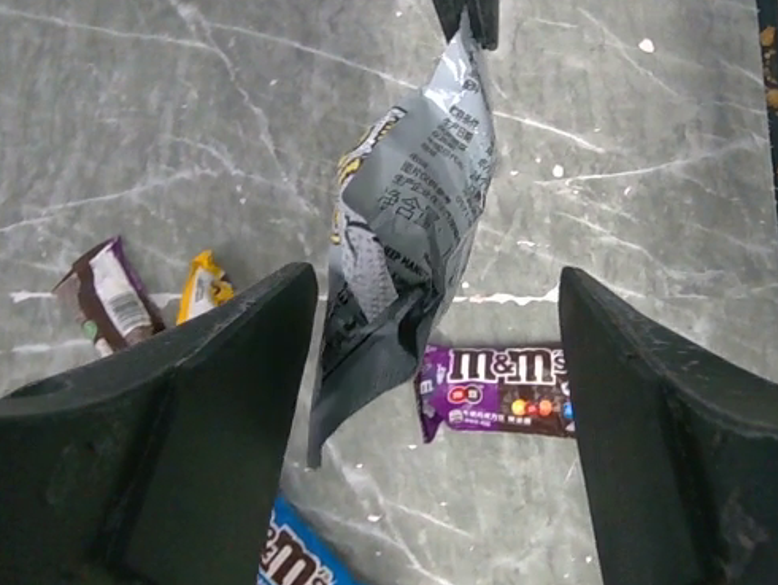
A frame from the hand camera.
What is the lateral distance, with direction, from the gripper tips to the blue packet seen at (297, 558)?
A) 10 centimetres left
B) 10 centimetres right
A

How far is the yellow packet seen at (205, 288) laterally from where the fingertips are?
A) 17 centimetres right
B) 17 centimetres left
B

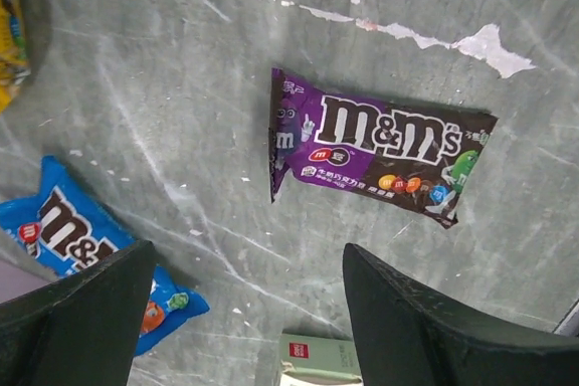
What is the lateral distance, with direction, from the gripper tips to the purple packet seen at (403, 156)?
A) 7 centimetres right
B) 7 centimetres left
A

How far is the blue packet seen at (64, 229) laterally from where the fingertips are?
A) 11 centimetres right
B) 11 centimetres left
B

